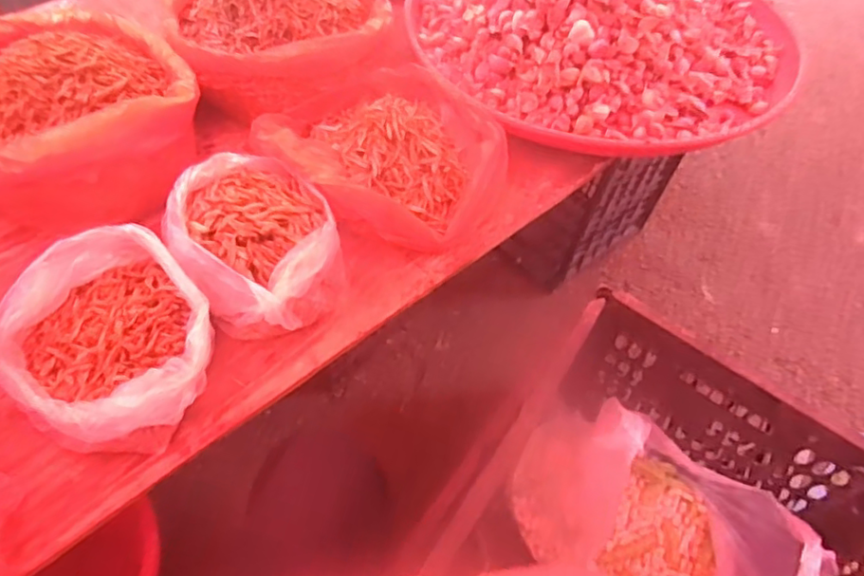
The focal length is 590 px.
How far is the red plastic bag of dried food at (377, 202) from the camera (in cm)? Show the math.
Endpoints: (263, 114), (453, 246)
Real size ~ 30.0 cm
Size in the image = sqrt((453 - 263)**2 + (246 - 114)**2) = 231 px
Distance from the camera = focal length * real size / size in the image = 590 * 30.0 / 231 = 76.6 cm
